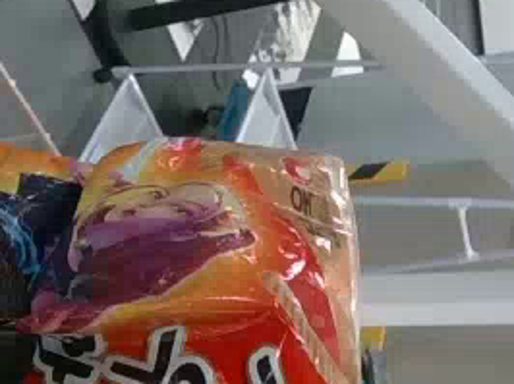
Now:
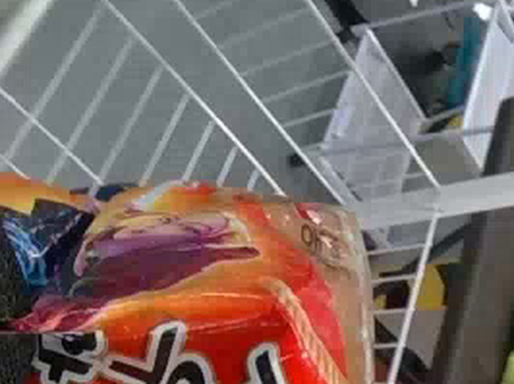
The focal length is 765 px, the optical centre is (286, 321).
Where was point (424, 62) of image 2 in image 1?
[185, 119]
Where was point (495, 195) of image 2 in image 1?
hidden
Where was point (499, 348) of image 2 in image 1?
out of view
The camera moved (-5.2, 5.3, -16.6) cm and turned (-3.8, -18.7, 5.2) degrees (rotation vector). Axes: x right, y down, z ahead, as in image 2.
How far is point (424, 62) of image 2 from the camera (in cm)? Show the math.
Match in image 1: (185, 119)
Lens distortion: small
Corrected for the turn = (185, 119) rotated by (3.8, 18.7, -5.2) degrees = (416, 61)
Shift in x = 416 - 424 = -8 px, too small to triangulate
Depth ≈ 267.7 cm
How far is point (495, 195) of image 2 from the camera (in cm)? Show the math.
Match in image 1: hidden, so can't triangulate
Depth ≈ 48.0 cm
